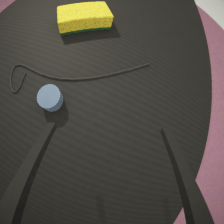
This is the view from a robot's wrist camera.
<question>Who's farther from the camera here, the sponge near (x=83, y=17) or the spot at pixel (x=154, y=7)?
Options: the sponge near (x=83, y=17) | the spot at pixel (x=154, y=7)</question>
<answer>the spot at pixel (x=154, y=7)</answer>
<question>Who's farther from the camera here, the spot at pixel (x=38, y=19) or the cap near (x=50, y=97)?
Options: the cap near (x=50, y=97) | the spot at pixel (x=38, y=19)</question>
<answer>the spot at pixel (x=38, y=19)</answer>
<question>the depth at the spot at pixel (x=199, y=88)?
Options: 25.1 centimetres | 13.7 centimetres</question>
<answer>25.1 centimetres</answer>
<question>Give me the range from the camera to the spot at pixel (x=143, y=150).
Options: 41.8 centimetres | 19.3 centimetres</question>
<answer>19.3 centimetres</answer>
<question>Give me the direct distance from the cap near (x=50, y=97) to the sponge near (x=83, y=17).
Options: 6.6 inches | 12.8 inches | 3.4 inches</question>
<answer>6.6 inches</answer>
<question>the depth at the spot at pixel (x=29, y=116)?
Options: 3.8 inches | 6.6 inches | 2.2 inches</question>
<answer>6.6 inches</answer>
